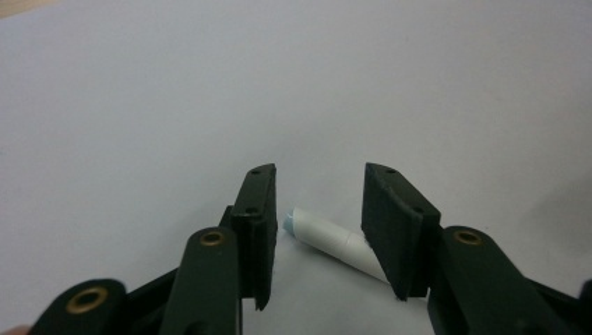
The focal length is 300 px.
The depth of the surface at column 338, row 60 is 8.4in.
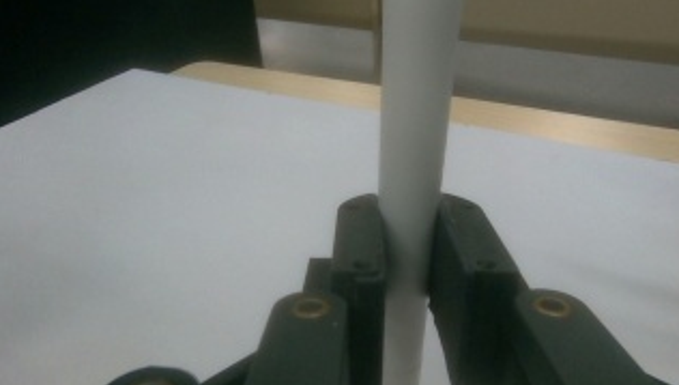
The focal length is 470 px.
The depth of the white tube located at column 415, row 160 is 3.0in.
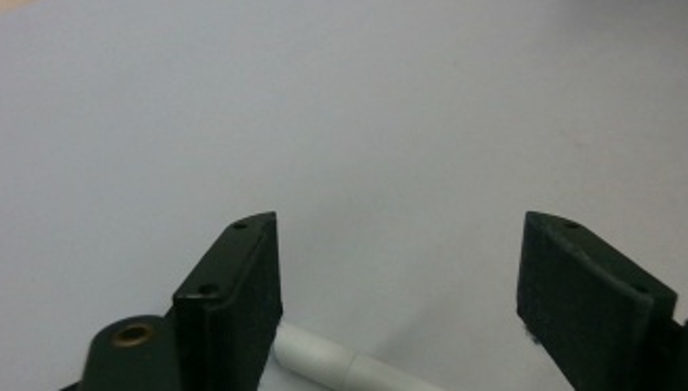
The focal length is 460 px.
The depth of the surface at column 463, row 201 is 7.2in.
